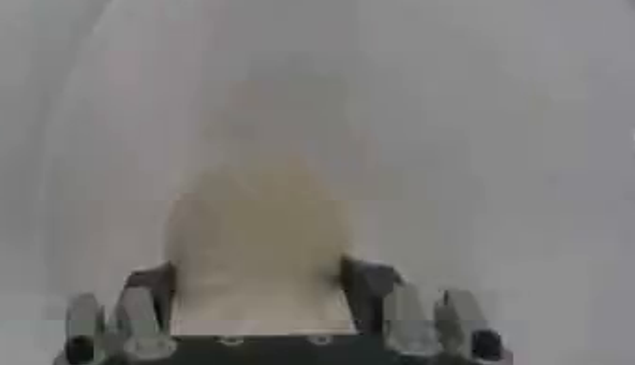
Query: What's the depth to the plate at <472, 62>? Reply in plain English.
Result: That's 0.296 metres.
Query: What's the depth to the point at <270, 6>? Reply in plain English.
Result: That's 0.261 metres.
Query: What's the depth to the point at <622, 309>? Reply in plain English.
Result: That's 0.335 metres.
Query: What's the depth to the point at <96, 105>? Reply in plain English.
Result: That's 0.239 metres.
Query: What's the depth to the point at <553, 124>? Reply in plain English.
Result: That's 0.312 metres.
